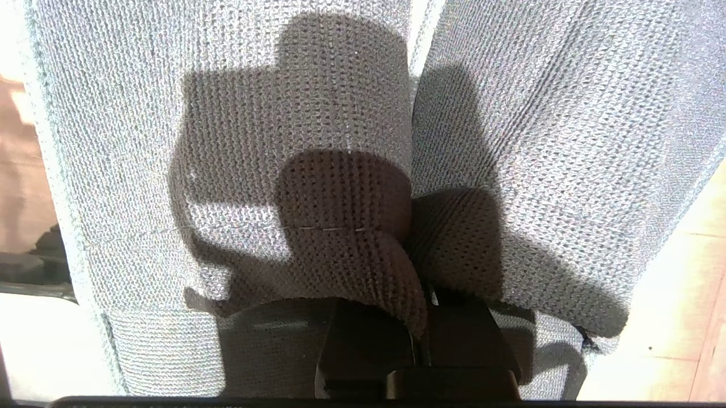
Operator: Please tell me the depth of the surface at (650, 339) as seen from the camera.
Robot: Around 554 mm.
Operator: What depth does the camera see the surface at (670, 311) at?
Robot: Around 549 mm.
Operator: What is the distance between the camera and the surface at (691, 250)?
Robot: Around 536 mm.
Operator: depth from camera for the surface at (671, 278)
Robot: Around 541 mm.
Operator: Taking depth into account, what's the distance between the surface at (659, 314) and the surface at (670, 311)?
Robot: Around 17 mm.
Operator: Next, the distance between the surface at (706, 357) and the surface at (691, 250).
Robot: Around 177 mm.
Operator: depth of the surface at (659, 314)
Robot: Around 549 mm.
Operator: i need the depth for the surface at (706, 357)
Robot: Around 561 mm.
